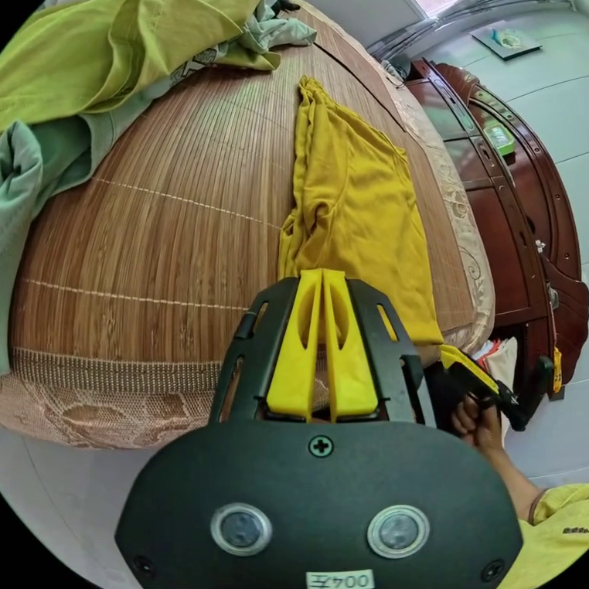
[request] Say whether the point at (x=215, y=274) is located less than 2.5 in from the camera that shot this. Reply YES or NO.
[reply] NO
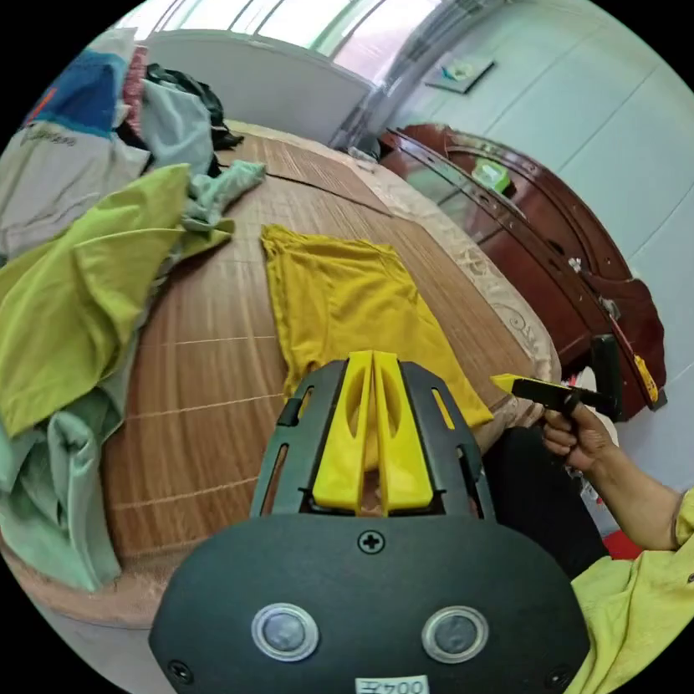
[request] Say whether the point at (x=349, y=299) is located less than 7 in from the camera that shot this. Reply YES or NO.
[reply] NO
